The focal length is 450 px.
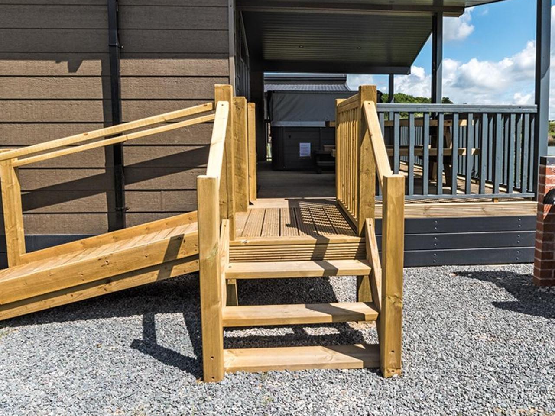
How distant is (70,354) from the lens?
108 inches

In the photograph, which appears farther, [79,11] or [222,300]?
[79,11]

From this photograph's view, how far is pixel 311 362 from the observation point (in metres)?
2.45

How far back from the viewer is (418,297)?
342cm

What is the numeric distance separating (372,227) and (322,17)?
13.0ft

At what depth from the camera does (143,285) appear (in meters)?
4.04

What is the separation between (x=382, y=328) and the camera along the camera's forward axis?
2.42m

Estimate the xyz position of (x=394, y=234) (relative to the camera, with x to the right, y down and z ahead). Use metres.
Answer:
(0.61, 0.14, 2.32)

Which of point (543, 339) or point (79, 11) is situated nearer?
point (543, 339)

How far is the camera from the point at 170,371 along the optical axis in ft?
8.20

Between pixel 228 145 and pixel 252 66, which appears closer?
pixel 228 145

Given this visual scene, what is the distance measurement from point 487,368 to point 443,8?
4.59 meters

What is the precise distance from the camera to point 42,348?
2842 mm

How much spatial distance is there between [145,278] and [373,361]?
160cm

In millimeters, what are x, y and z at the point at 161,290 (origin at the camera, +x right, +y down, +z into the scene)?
(-979, 689, 3880)

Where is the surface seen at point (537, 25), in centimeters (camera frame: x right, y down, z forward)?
(245, -172, 402)

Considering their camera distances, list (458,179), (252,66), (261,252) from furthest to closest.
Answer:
(252,66) → (458,179) → (261,252)

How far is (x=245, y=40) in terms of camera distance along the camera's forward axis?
638 centimetres

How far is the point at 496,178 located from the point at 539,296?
4.04ft

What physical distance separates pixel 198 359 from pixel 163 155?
2.07 meters

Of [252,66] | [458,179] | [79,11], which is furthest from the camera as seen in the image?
[252,66]

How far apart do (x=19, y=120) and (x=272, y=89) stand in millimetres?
4867

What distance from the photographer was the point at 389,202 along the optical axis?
2.29 metres
